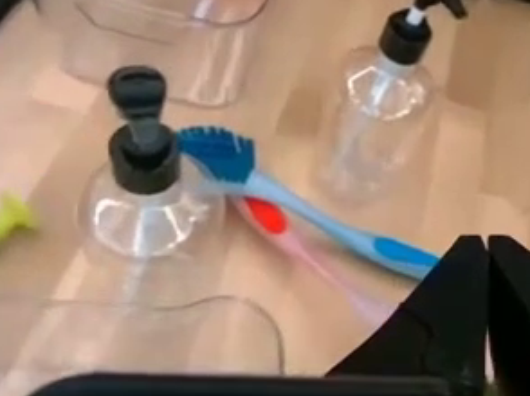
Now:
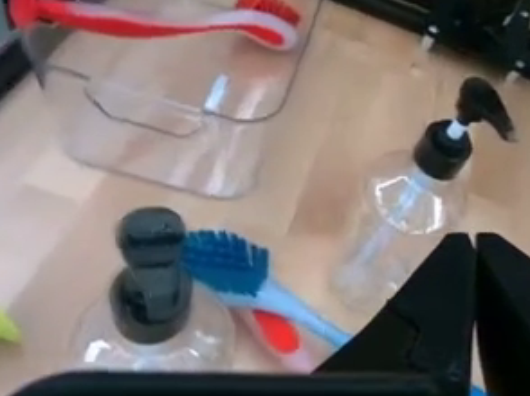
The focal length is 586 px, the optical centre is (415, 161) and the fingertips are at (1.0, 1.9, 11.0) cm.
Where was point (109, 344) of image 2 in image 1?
[112, 200]
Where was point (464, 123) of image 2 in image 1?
[421, 8]
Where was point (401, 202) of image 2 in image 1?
[373, 92]
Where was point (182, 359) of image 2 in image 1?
[179, 216]
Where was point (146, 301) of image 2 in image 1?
[140, 148]
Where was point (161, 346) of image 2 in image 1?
[158, 197]
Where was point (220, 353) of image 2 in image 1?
[212, 218]
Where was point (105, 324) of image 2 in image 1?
[108, 185]
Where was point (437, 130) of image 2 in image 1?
[398, 19]
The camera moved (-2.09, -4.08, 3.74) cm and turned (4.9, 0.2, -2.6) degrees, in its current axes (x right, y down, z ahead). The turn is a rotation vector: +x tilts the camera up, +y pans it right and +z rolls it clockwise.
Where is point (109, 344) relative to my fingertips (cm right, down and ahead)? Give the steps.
In image 1: (112, 200)
Lens distortion: small
Without the rotation = (112, 200) rotated by (-4.9, -0.2, 2.6) degrees = (104, 237)
Disparity in y = 237 - 344 = -107 px
Pixels from centre = 237 - 161 = 76 px
Depth = (focal length * move down - pixels from centre * move ahead) / disparity = (586 * (-4.08) - 76 * 3.74) / (-107) = (-2390.88 - 284.24) / (-107) = -2675.12 / (-107) = 25.0 cm
Right of the camera ≈ -13.2 cm
Down from the camera ≈ 7.9 cm
Offset = (right, down, depth) - fingertips = (-13.2, 7.9, 25.0) - (1.0, 1.9, 11.0) = (-14.2, 6.0, 14.0) cm
If I closed now, would that point be between the fingertips? no
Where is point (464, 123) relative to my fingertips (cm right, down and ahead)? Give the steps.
In image 1: (421, 8)
Lens distortion: small
Without the rotation = (421, 8) rotated by (-4.9, -0.2, 2.6) degrees = (425, 61)
Disparity in y = 61 - 123 = -62 px
Pixels from centre = 61 - 161 = -100 px
Depth = (focal length * move down - pixels from centre * move ahead) / disparity = (586 * (-4.08) - (-100) * 3.74) / (-62) = (-2390.88 - (-374)) / (-62) = -2016.88 / (-62) = 32.5 cm
Right of the camera = (x - centre x) * depth / focal length = (464 - 415) * 32.5 / 586 = 2.7 cm
Down from the camera = (y - centre y) * depth / focal length = (123 - 161) * 32.5 / 586 = -2.1 cm
Offset = (right, down, depth) - fingertips = (2.7, -2.1, 32.5) - (1.0, 1.9, 11.0) = (1.7, -4.0, 21.5) cm
If I closed now, would that point be between the fingertips? no
